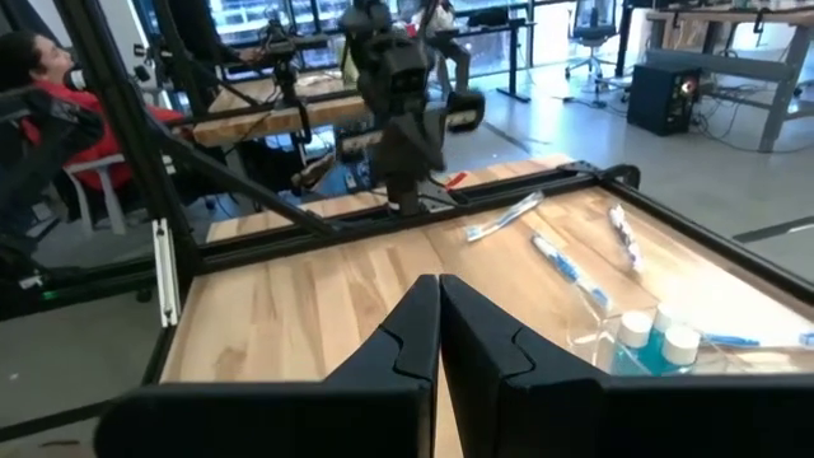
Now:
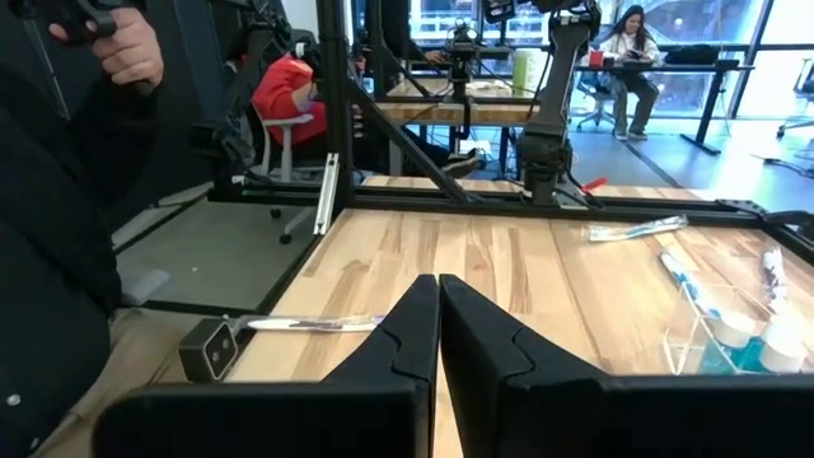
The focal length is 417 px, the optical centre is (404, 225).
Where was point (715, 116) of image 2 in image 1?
[518, 68]
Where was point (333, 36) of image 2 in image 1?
[112, 80]
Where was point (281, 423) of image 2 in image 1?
on the gripper
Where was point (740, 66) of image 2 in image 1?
[527, 23]
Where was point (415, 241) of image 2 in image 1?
[290, 296]
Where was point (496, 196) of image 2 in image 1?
[363, 216]
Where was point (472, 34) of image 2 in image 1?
[285, 25]
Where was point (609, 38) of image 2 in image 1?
[419, 11]
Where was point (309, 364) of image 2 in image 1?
out of view
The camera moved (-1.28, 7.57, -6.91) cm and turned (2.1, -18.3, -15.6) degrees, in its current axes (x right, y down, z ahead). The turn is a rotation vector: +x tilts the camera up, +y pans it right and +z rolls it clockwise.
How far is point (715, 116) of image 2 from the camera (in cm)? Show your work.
In image 1: (518, 68)
Lens distortion: small
With the camera's turn undone = (518, 68) rotated by (-2.1, 18.3, 15.6) degrees = (722, 122)
Disparity in x = 722 - 715 = 7 px, too small to triangulate
Depth by eye: about 420.4 cm
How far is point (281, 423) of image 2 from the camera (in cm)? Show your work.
In image 1: it moves with the camera, so can't triangulate
Depth by eye: about 3.4 cm
